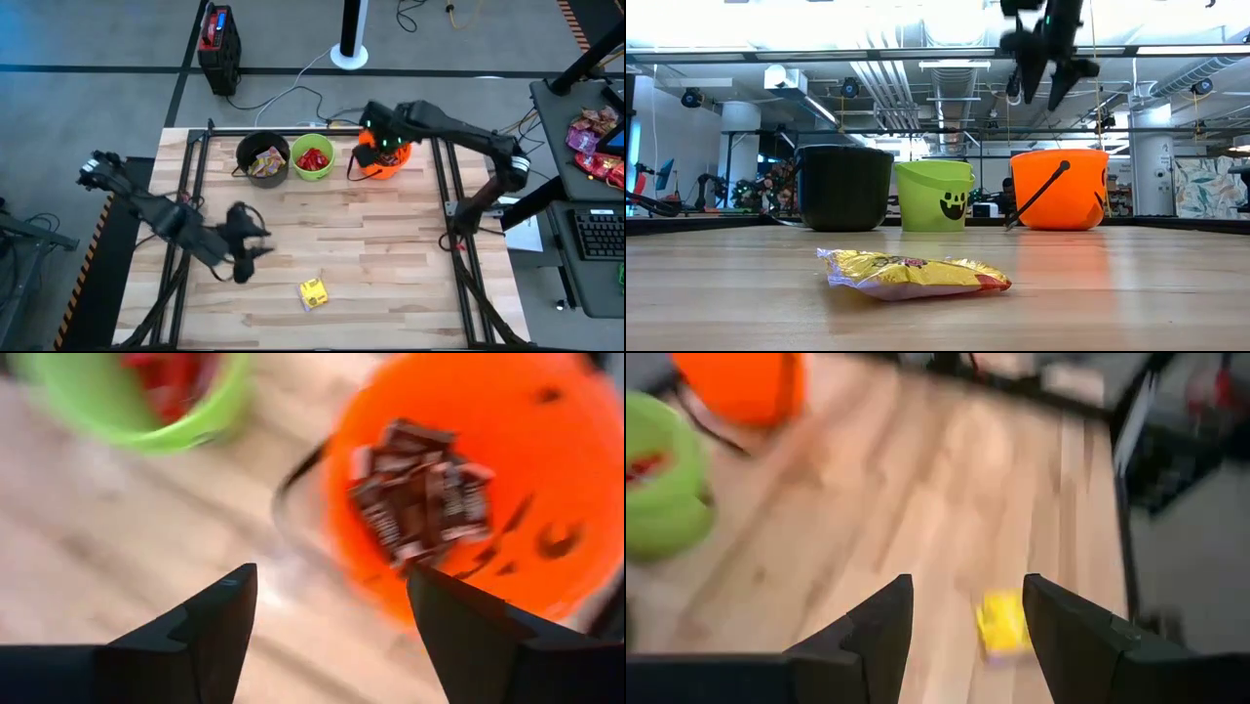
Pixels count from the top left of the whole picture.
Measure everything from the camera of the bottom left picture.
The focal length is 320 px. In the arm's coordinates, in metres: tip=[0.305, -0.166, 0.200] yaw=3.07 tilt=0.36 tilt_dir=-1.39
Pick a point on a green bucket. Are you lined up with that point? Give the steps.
Green bucket: at (146, 412)
Going straight down, the gripper lands at: (342, 556)
Offset right in the image ≈ -0.183 m
Offset up in the image ≈ 0.125 m
Image right, in the arm's axes = (cos(yaw), sin(yaw)) = (cos(3.07), sin(3.07)) = (-0.997, 0.072)
Image up, in the arm's axes = (-sin(yaw), cos(yaw)) = (-0.072, -0.997)
Move = offset right × image right + offset up × image up = -0.183 × (-0.997, 0.072) + 0.125 × (-0.072, -0.997) = (0.173, -0.138) m
Goal = tip + move = (0.305, -0.166) + (0.173, -0.138) = (0.478, -0.304) m
Distance to move = √(0.173² + (-0.138)²) = 0.221 m
Lined up (within 0.02 m)? 0.221 ≥ 0.02, so no
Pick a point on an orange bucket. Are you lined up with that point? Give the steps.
Orange bucket: at (508, 469)
Going straight down, the gripper lands at: (342, 556)
Offset right in the image ≈ 0.140 m
Offset up in the image ≈ 0.066 m
Image right, in the arm's axes = (cos(yaw), sin(yaw)) = (cos(3.07), sin(3.07)) = (-0.997, 0.072)
Image up, in the arm's axes = (-sin(yaw), cos(yaw)) = (-0.072, -0.997)
Move = offset right × image right + offset up × image up = 0.140 × (-0.997, 0.072) + 0.066 × (-0.072, -0.997) = (-0.144, -0.056) m
Goal = tip + move = (0.305, -0.166) + (-0.144, -0.056) = (0.161, -0.222) m
Distance to move = √((-0.144)² + (-0.056)²) = 0.155 m
Lined up (within 0.02 m)? 0.155 ≥ 0.02, so no
